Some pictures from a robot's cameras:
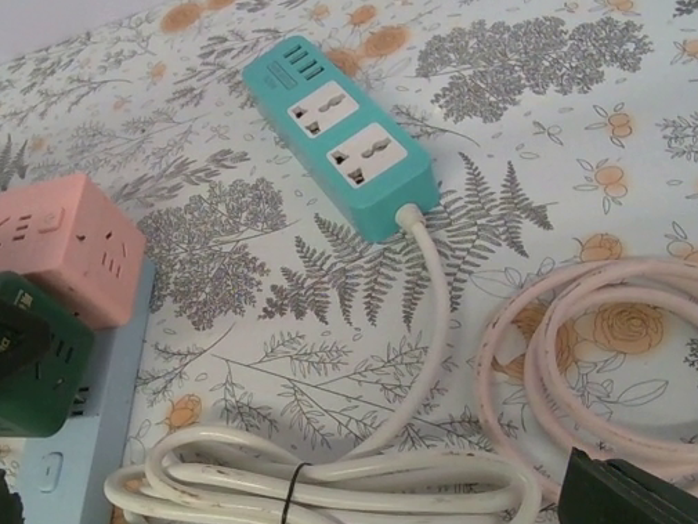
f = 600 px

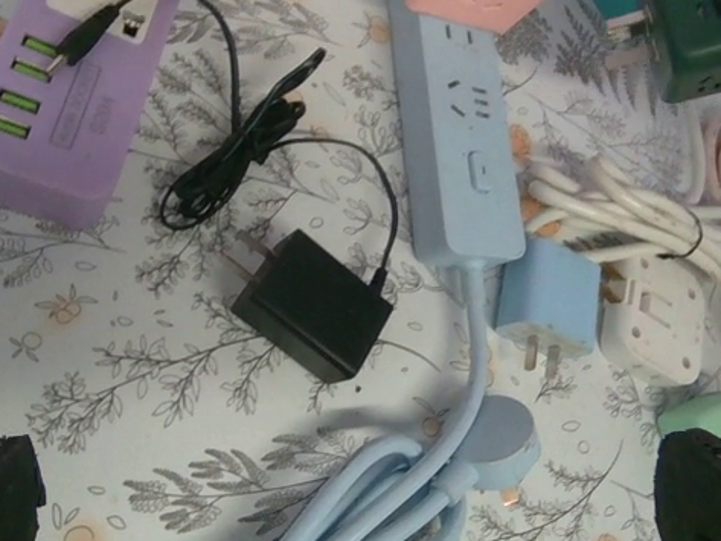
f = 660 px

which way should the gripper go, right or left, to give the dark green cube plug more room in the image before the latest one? right
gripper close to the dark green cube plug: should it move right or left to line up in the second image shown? right
